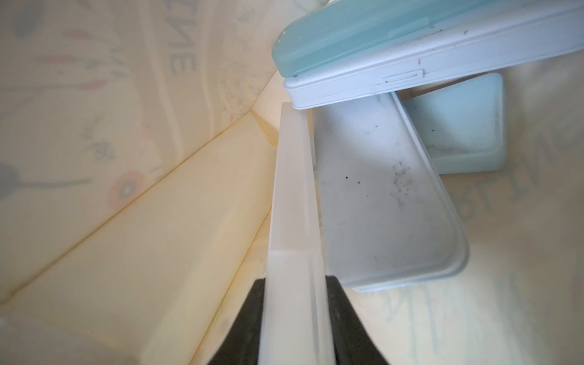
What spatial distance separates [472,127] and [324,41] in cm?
12.9

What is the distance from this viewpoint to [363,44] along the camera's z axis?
0.423 feet

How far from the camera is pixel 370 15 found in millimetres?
121

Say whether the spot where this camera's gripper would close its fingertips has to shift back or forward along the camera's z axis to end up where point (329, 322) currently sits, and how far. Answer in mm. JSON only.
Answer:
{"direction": "back", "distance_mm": 23}

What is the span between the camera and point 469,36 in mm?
107

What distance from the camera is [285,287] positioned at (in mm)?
85

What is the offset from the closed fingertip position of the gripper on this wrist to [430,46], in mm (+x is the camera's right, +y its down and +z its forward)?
(76, -120, 20)

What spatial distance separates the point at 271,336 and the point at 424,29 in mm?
158

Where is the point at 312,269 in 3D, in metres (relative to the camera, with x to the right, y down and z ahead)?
(0.008, 0.037, 0.090)

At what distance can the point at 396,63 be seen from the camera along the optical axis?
12.8 cm

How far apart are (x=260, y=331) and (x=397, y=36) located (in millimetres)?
156

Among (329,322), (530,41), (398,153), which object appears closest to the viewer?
(329,322)

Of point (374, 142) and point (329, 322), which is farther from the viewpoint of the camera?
point (374, 142)

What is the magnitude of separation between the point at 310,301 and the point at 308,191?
5.7 cm

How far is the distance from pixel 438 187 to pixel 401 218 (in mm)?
31

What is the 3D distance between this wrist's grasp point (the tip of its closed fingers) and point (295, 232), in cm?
2.7

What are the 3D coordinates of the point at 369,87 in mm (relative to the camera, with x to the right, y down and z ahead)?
(54, -61, 146)

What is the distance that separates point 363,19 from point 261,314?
155 millimetres

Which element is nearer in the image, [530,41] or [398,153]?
[530,41]

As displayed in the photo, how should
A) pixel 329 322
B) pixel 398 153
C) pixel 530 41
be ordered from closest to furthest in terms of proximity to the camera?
pixel 329 322
pixel 530 41
pixel 398 153

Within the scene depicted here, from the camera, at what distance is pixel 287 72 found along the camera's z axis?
0.155 m

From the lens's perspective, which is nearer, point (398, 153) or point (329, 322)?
point (329, 322)

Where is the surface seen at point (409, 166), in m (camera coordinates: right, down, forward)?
(0.084, -0.009, 0.148)

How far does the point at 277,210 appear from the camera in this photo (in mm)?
114

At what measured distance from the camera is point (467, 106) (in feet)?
0.528

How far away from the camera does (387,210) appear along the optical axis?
14.6cm
